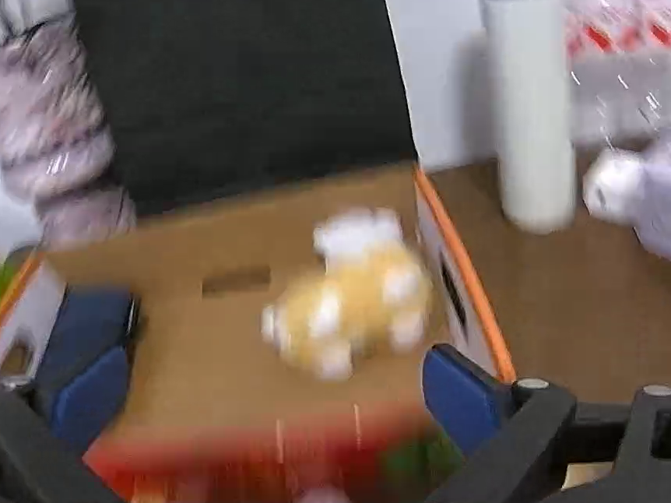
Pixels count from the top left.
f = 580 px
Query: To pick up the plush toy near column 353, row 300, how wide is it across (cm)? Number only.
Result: 11.0
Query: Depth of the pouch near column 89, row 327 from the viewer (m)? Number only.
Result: 0.408
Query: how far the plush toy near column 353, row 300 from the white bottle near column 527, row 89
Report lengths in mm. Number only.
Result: 197
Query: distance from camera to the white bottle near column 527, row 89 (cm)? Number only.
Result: 37.9
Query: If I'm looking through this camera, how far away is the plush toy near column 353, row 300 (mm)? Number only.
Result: 338
